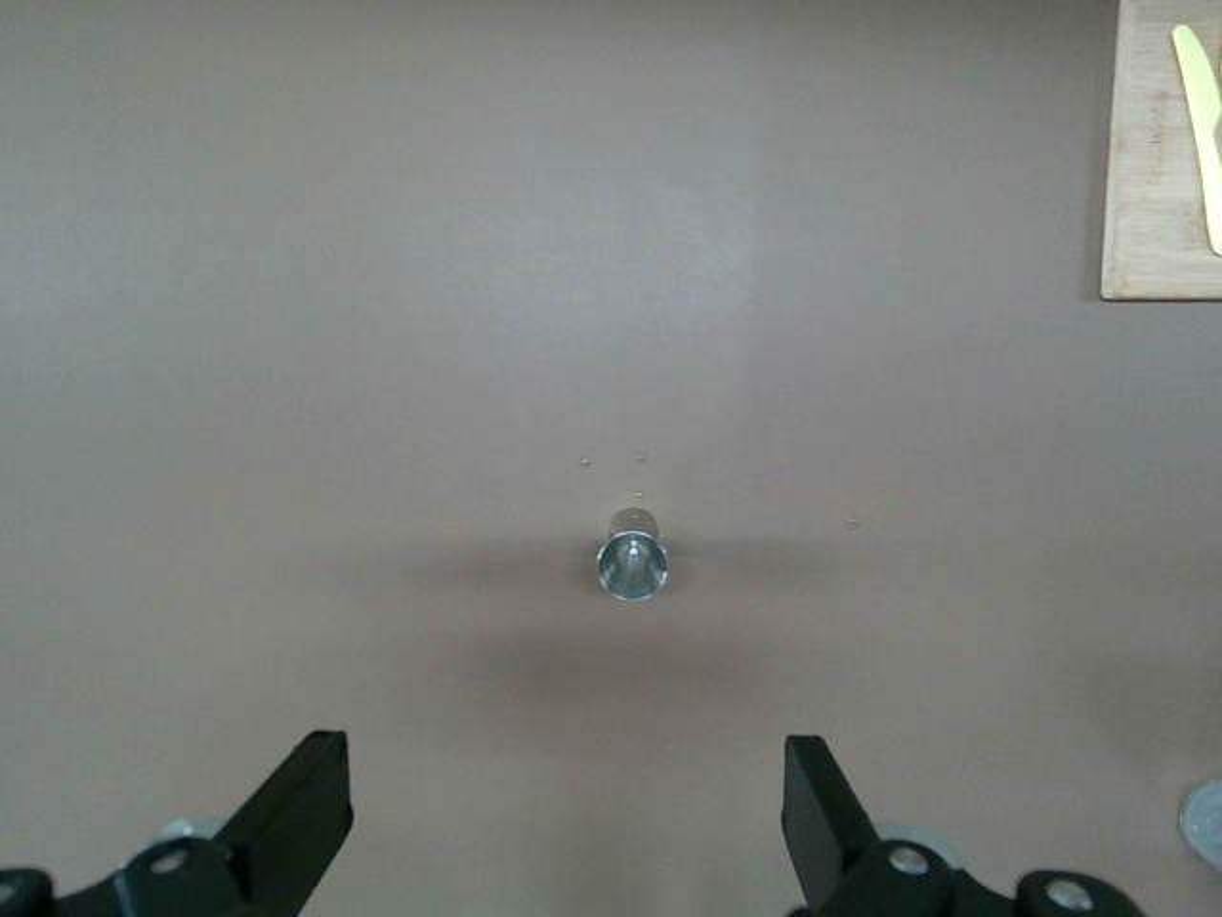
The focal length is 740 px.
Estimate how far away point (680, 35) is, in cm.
56.2
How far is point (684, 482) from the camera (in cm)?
60.8
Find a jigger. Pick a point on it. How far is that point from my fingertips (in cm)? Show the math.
Where the fingertips would meet: pixel (571, 746), depth ≈ 16.4 cm
Jigger: pixel (634, 562), depth ≈ 55.5 cm
Forward = object depth − fingertip depth = 55.5 − 16.4 = 39.1 cm
Right of the fingertips ≈ 2.3 cm
Down from the fingertips ≈ 0.9 cm
Straight-line distance = √(forward² + right² + down²) = √(39.1² + 2.3² + 0.9²) = 39.2 cm
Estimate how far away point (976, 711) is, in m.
0.634
